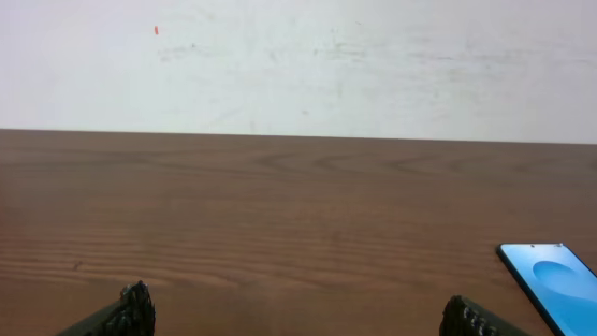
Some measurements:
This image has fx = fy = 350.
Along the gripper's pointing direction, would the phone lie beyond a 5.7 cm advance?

yes

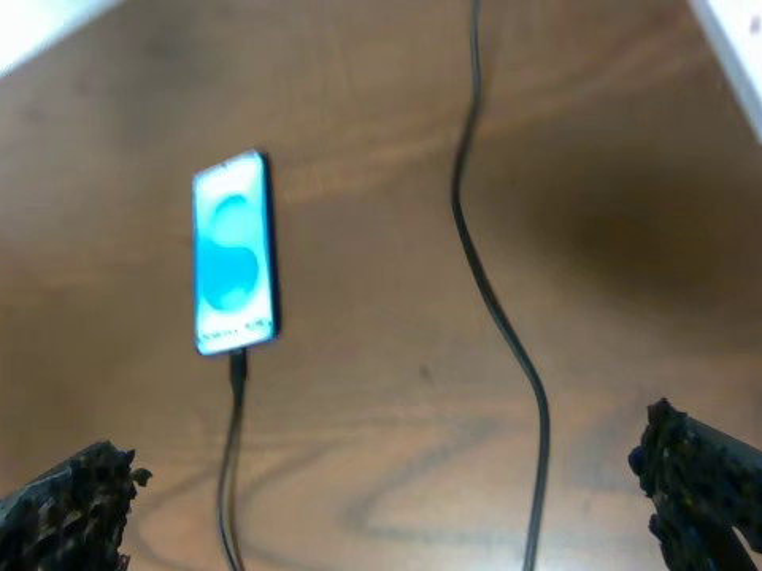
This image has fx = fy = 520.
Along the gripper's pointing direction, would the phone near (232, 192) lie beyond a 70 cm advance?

no

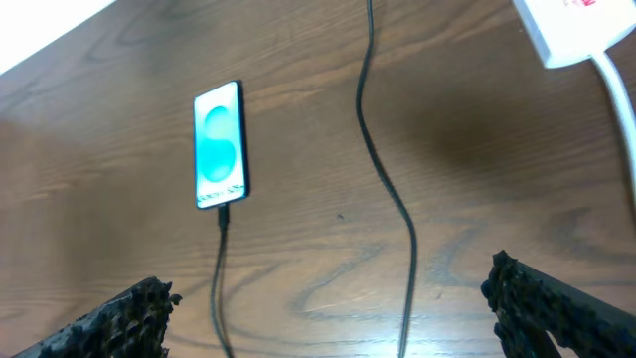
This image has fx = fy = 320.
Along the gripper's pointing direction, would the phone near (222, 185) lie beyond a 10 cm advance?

yes

